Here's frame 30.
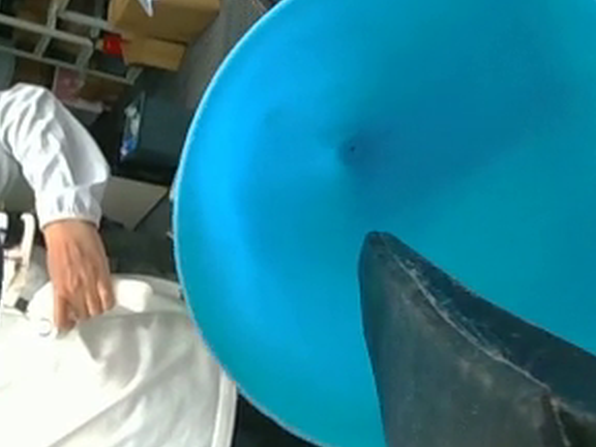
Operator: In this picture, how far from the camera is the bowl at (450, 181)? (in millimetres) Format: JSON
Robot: {"result_mm": 148}
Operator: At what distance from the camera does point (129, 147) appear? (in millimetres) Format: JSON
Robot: {"result_mm": 4073}
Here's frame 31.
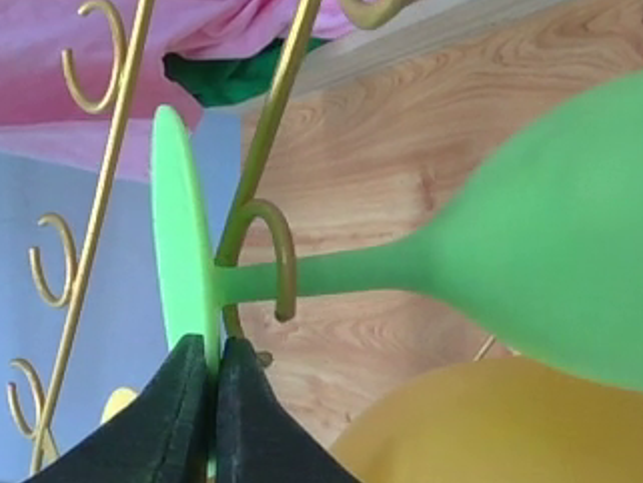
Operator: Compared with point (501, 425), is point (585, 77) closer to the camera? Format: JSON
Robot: {"result": false}
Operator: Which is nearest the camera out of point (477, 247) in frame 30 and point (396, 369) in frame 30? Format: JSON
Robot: {"result": "point (396, 369) in frame 30"}
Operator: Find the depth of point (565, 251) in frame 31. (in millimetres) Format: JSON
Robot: {"result_mm": 154}
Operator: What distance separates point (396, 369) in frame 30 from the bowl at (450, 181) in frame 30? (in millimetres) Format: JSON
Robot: {"result_mm": 41}
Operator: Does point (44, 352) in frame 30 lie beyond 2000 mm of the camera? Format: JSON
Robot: {"result": false}
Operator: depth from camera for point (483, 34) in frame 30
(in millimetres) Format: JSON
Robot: {"result_mm": 131}
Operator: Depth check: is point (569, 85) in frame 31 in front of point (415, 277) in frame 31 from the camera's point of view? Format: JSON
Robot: {"result": false}
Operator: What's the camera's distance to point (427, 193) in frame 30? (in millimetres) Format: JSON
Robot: {"result_mm": 149}
